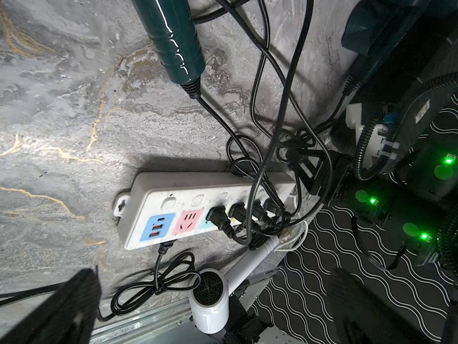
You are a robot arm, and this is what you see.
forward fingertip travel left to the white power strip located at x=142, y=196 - 12.6 cm
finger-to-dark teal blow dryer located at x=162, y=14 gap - 14.0 cm
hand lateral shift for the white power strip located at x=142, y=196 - left: 6.9 cm
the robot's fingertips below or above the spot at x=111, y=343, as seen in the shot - above
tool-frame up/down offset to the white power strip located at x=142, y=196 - down: 5.9 cm
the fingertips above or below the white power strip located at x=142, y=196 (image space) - below
